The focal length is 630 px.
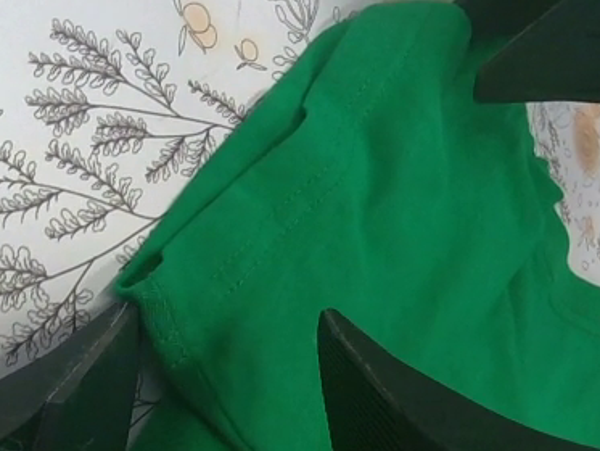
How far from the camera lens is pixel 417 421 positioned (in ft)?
0.270

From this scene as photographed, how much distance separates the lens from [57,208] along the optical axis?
139 millimetres

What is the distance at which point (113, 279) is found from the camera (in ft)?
0.485

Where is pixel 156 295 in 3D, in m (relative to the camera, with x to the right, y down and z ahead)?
(-0.034, 0.017, 0.147)

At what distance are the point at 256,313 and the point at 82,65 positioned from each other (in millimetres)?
76

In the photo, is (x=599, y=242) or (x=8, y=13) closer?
(x=8, y=13)

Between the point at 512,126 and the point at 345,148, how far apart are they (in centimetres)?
10.3

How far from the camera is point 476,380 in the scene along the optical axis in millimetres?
252

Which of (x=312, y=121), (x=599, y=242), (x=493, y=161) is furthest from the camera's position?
(x=599, y=242)

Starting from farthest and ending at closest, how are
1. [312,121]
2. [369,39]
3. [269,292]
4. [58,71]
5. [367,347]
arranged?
[369,39] → [312,121] → [269,292] → [58,71] → [367,347]

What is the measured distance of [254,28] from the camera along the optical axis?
19.4cm

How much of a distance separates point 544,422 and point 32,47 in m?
0.266

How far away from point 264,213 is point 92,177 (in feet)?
0.160

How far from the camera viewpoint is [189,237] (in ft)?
0.522

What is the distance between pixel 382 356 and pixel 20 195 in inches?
3.31

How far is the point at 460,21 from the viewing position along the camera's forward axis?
238 millimetres

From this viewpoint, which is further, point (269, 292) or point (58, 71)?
point (269, 292)

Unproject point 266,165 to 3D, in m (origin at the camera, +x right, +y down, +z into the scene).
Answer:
(-0.010, -0.017, 0.179)

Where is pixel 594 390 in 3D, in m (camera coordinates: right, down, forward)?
(0.150, 0.085, 0.336)

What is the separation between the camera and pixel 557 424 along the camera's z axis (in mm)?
306

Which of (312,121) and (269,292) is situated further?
(312,121)

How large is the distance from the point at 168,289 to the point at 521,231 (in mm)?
173

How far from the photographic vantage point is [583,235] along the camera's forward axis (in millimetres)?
369
